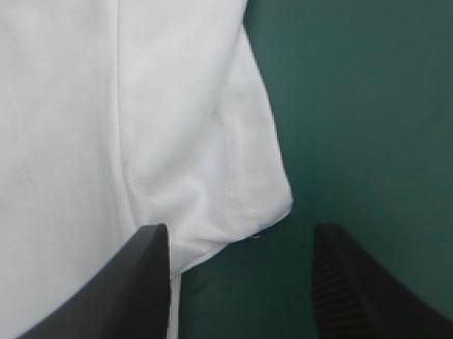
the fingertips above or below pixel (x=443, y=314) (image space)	above
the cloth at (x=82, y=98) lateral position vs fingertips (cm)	6 to the left
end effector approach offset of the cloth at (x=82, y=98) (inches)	4
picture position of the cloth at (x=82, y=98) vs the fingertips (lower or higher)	higher
